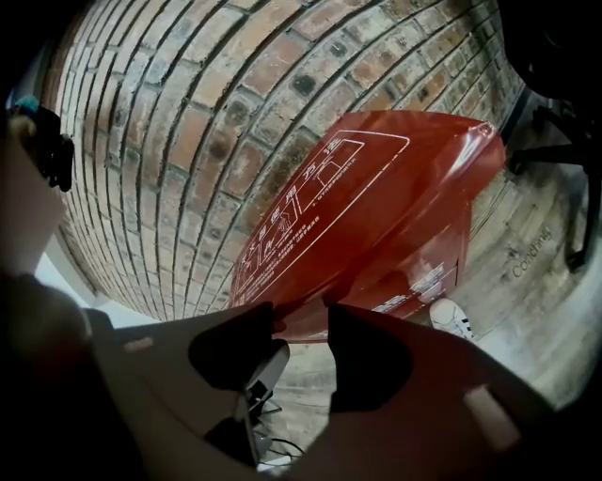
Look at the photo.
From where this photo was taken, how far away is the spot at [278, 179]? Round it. 10 in
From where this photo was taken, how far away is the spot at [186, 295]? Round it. 19 in
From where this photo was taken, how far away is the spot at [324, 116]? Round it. 8 in
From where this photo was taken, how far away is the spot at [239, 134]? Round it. 8 in
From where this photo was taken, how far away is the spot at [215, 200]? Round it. 10 in
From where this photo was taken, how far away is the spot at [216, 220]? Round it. 11 in
